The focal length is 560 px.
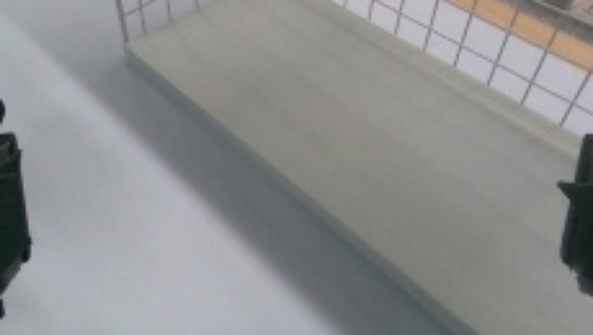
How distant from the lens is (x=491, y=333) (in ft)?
0.889

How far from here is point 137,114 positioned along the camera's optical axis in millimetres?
367

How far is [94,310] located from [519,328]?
0.204 meters

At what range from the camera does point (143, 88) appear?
38.3 centimetres

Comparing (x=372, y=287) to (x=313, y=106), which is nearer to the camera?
(x=372, y=287)

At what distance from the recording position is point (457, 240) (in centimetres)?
30.2

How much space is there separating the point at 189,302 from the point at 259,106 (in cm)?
13.0

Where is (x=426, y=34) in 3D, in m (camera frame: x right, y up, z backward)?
(0.090, 0.093, -0.394)

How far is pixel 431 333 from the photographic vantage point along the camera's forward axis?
0.285 metres

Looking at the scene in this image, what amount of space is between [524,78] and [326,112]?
0.130m

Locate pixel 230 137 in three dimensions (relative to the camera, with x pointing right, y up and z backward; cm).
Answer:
(-4.1, 1.9, -34.3)

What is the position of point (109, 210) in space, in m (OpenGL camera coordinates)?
(-0.109, -0.025, -0.320)

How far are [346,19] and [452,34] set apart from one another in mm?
83

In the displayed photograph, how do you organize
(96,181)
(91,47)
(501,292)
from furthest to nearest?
(91,47) → (96,181) → (501,292)

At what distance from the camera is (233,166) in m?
0.343

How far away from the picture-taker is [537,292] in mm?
286

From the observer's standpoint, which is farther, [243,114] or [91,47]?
[91,47]

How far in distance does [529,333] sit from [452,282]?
0.127 feet

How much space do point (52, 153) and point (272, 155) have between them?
0.461 ft

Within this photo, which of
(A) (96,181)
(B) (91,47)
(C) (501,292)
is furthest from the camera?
(B) (91,47)

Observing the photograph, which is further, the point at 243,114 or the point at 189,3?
the point at 189,3

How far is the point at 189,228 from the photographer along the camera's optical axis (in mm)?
315

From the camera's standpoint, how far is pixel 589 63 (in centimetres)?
41.9
